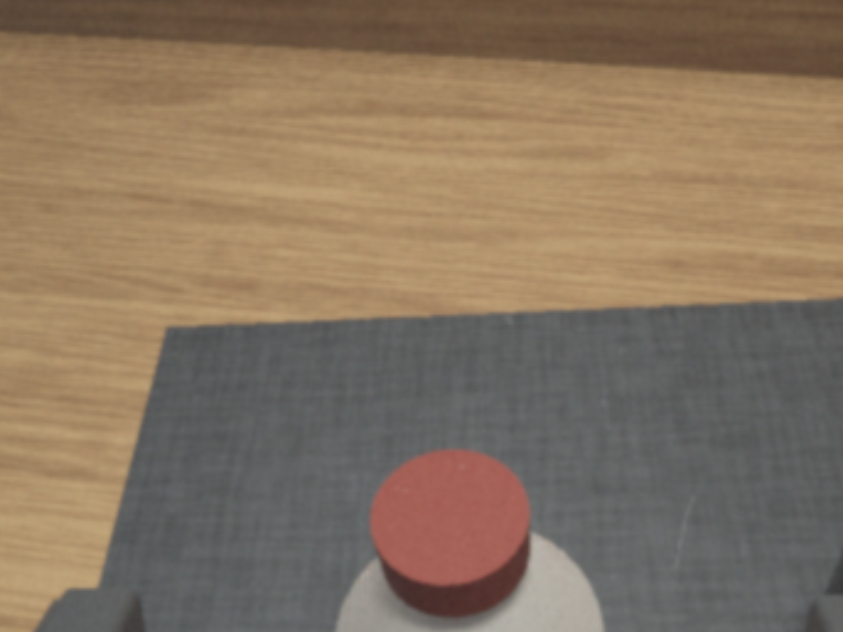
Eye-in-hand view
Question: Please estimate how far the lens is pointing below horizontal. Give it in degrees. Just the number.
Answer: 46

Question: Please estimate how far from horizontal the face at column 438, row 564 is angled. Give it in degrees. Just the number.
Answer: 0

